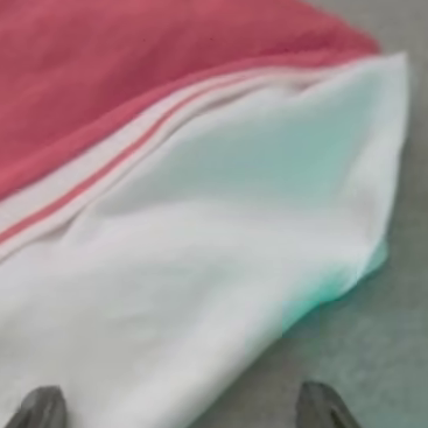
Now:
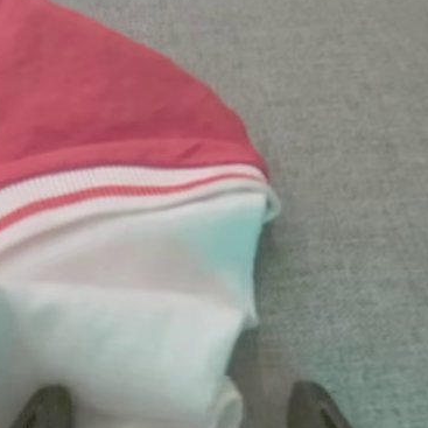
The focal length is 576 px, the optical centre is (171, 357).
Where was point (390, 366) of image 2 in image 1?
out of view
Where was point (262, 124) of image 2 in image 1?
hidden
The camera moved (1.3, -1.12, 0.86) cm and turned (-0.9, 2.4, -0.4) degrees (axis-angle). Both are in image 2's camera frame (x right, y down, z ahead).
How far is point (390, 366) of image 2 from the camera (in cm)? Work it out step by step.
In image 1: out of view, so can't triangulate
Depth ≈ 10.1 cm
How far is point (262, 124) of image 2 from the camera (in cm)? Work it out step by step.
In image 1: hidden, so can't triangulate
Depth ≈ 14.3 cm
